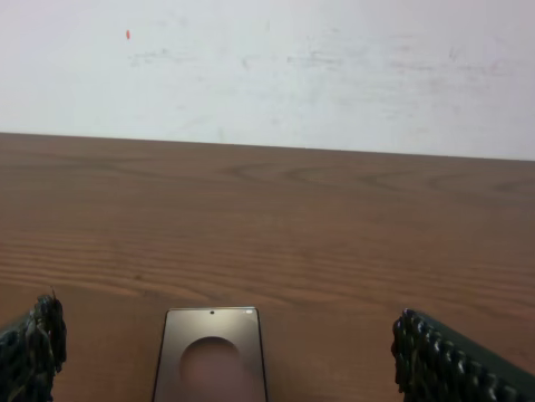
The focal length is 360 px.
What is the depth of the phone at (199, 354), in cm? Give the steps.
Physical span ≈ 7.7 cm
Edges: (161, 354), (262, 354)
Apparent span = 262 - 161 = 101 px
Distance from the camera = focal length · physical span / apparent span = 360 · 7.7 / 101 = 27.4 cm
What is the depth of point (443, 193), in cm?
49.7
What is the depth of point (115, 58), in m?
0.55
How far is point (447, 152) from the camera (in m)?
0.62
